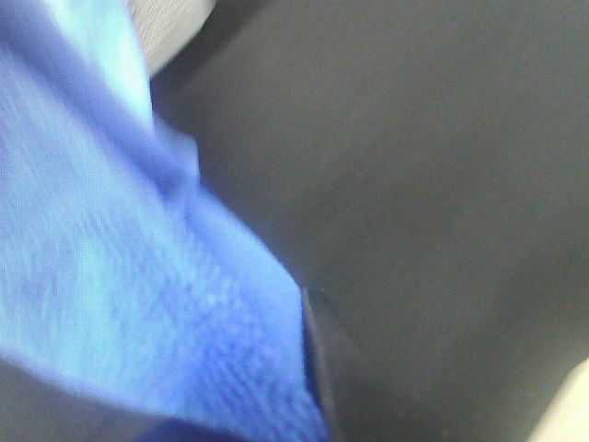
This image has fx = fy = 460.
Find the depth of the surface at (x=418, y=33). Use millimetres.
Roughly 648 mm.
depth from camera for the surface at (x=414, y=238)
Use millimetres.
It's roughly 529 mm from the lens.
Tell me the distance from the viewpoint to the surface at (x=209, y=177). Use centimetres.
Around 54.8 cm.
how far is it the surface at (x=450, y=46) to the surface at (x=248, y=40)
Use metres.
Just about 0.278 m.
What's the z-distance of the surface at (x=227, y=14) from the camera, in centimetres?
About 65.7 cm.
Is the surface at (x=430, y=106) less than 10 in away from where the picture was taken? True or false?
false
